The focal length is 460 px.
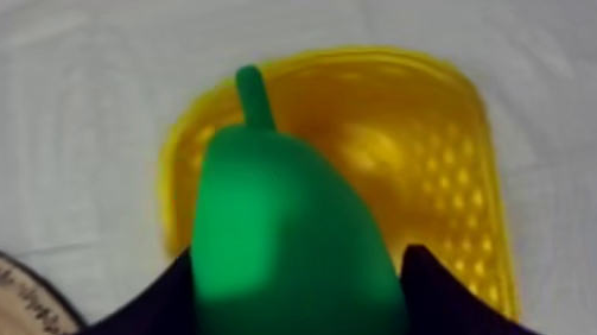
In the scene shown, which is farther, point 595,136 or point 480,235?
point 595,136

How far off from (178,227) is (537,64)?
296 millimetres

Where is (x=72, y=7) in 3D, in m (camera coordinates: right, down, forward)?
(-0.201, -0.139, 0.355)

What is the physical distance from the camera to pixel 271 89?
25.4 centimetres

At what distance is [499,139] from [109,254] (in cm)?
31.2

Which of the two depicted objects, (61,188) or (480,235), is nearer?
(480,235)

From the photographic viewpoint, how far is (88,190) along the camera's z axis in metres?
0.339

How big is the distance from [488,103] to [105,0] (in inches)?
12.90

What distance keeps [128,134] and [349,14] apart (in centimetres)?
19.5

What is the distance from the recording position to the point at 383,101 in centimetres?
29.6

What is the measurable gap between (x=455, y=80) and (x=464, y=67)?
0.370ft

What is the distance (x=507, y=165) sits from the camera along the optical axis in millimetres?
325

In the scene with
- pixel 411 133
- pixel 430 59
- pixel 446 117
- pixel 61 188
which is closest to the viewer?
pixel 430 59

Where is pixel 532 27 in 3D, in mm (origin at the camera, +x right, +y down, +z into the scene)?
(193, -116, 334)

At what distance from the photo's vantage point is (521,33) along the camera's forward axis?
33.4 centimetres

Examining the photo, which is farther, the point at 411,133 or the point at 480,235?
the point at 411,133

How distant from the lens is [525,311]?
31.3 cm

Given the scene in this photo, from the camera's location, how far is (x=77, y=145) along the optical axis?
0.343 meters

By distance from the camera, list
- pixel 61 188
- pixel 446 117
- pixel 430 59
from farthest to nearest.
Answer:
pixel 61 188, pixel 446 117, pixel 430 59

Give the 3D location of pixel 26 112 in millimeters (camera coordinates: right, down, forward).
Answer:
(-237, -46, 349)

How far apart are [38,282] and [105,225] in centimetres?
7.8

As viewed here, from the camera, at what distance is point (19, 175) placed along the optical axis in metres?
0.344

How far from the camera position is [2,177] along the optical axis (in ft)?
1.132
